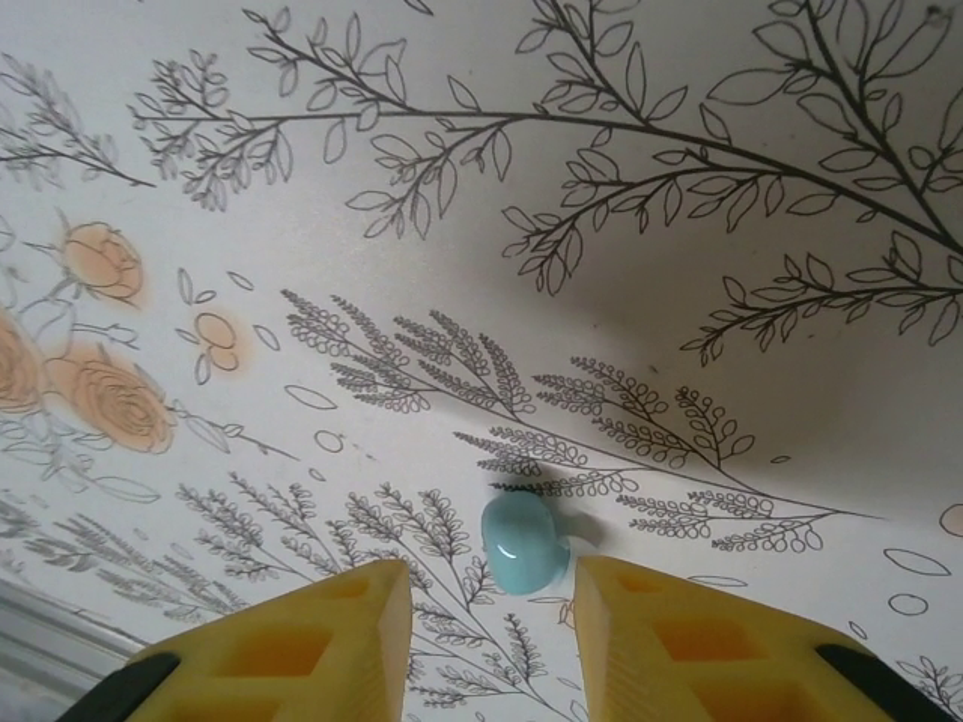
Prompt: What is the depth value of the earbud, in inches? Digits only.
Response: 4.3

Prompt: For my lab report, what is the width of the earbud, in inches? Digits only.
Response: 0.6

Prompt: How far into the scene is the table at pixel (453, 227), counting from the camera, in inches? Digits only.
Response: 3.7

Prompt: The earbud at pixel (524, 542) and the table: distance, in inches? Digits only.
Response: 2.3

